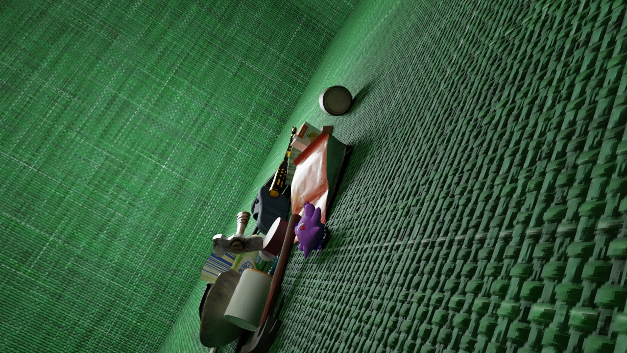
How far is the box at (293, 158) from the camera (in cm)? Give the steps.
Endpoints: (297, 134), (285, 184)
True size ≈ 16.8 cm
Size in the image = √((297 − 285)² + (184 − 134)²) = 51 px
Focal length ≈ 450 px
Depth = focal length × true size ÷ size in the image = 450 × 16.8 ÷ 51 = 148.2 cm
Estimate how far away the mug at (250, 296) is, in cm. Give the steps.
Endpoints: (260, 271), (238, 326)
True size ≈ 12.6 cm
Size in the image = √((260 − 238)² + (326 − 271)²) = 59 px
Depth = focal length × true size ÷ size in the image = 450 × 12.6 ÷ 59 = 96.1 cm
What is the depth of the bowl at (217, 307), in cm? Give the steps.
Endpoints: (221, 272), (225, 345)
True size ≈ 16.4 cm
Size in the image = √((225 − 221)² + (345 − 272)²) = 73 px
Depth = focal length × true size ÷ size in the image = 450 × 16.4 ÷ 73 = 101.1 cm
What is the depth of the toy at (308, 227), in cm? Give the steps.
Endpoints: (319, 207), (300, 250)
True size ≈ 9.0 cm
Size in the image = √((319 − 300)² + (250 − 207)²) = 47 px
Depth = focal length × true size ÷ size in the image = 450 × 9.0 ÷ 47 = 86.2 cm
